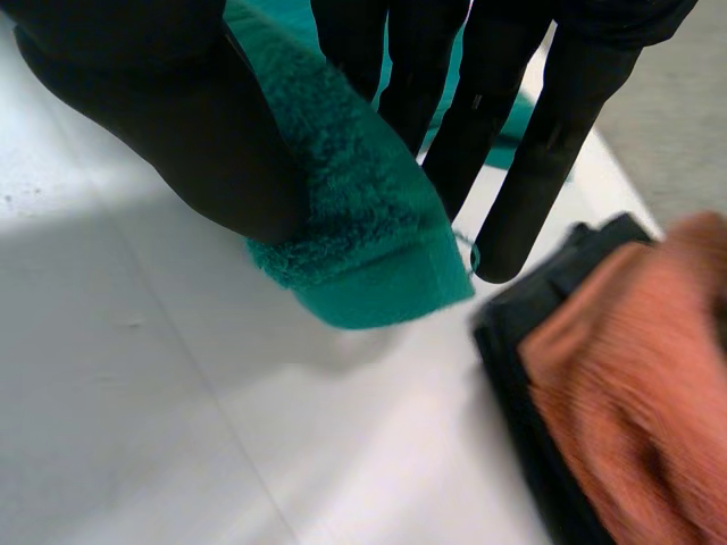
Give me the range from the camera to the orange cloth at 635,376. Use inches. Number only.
5.0
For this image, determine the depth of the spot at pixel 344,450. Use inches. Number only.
6.1
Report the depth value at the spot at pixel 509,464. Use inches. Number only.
7.8
